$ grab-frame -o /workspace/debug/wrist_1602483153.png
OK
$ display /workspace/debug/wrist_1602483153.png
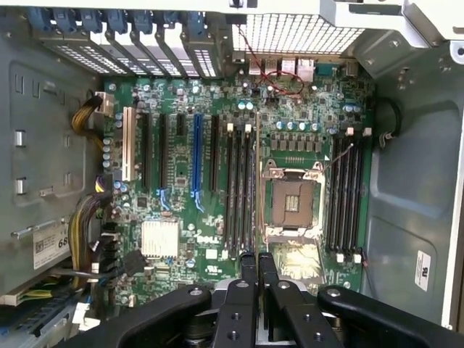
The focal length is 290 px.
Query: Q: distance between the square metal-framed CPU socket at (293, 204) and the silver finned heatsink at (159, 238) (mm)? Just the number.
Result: 167
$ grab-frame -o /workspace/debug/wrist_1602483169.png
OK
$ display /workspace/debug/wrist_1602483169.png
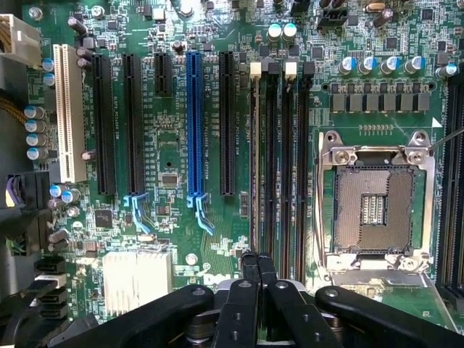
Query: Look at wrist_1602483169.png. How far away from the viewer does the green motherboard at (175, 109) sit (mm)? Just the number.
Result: 188
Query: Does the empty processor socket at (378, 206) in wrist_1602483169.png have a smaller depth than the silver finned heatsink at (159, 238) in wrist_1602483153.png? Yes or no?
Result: yes
